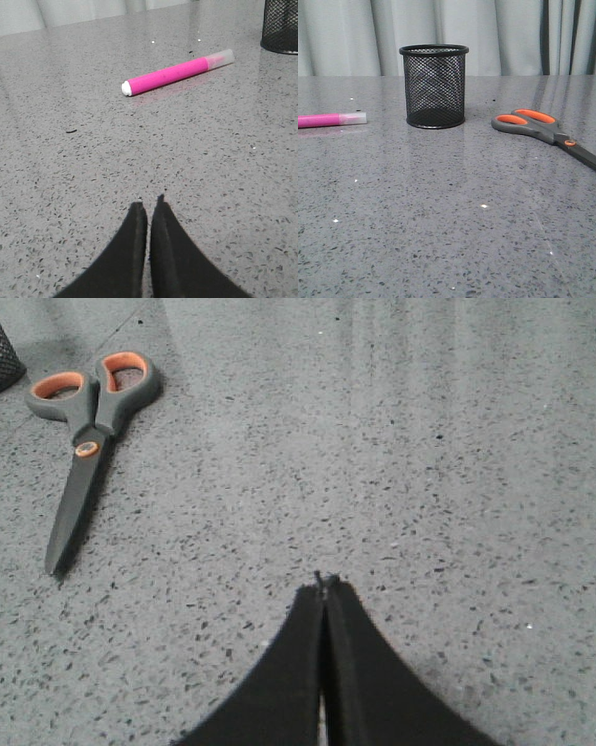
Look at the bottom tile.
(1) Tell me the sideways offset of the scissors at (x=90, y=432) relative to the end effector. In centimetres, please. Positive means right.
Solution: -12.4
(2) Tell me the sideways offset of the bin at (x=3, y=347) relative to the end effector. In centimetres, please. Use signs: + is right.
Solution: -22.0
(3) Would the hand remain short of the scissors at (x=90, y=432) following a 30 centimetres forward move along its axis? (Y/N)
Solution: N.
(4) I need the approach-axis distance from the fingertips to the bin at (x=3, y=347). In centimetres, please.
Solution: 26.9
